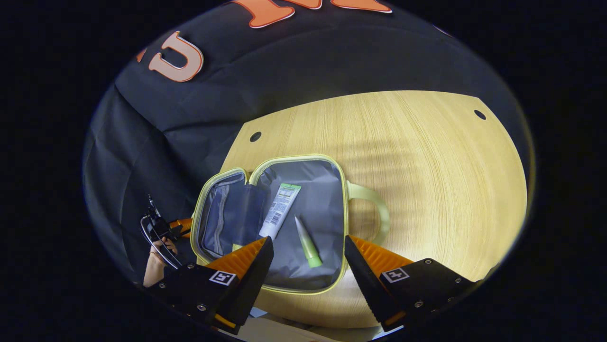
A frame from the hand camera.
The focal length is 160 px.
Operator: For my depth test, please say which of the small green tube @ (306, 239) and the white labelled tube @ (280, 209) is the farther object.
Robot: the white labelled tube
Operator: I'd like the distance from the camera to the wooden table @ (427, 166). (in mm)
Robot: 261 mm
Operator: Estimate the distance from the camera to the spot at (282, 71). (in mm)
Robot: 361 mm
Operator: How far back from the lens is the spot at (409, 168)? (in mm)
Robot: 279 mm
Operator: Can you tell how far the spot at (251, 107) is from the camera? (in mm)
Robot: 532 mm
